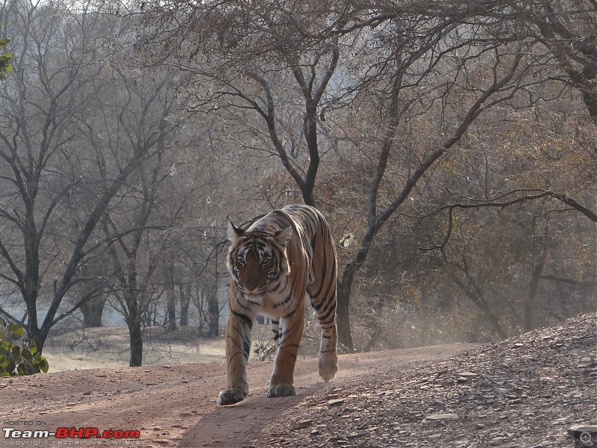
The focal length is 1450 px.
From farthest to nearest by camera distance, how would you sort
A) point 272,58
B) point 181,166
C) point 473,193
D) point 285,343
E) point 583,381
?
point 181,166 → point 473,193 → point 272,58 → point 285,343 → point 583,381

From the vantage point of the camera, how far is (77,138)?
165 ft

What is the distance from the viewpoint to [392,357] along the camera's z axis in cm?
2008

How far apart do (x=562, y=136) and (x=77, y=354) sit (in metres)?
34.1

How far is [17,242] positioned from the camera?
2254 inches

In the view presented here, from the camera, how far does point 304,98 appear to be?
3484 cm

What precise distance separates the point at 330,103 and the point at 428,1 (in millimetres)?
3640

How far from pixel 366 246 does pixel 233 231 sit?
18.4 metres

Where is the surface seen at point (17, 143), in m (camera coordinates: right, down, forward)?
(-9.27, -2.65, 47.84)

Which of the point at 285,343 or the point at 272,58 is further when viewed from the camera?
the point at 272,58

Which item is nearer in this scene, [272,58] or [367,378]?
[367,378]

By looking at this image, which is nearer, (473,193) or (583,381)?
(583,381)

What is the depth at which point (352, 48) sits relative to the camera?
22687 mm

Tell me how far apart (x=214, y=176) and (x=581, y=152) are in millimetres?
24273

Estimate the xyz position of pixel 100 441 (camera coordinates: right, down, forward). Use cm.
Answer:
(-133, 146, 976)

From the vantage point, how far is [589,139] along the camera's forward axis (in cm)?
2737

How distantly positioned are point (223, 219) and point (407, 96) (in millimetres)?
17883

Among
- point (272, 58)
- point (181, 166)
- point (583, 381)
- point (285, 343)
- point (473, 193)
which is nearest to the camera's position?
point (583, 381)

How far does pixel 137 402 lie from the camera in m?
13.5

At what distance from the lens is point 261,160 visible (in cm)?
4125

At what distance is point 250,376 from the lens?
16703 mm

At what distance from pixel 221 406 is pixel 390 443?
3.71 metres

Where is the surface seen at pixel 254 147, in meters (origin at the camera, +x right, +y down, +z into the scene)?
(-1.05, -1.81, 34.34)
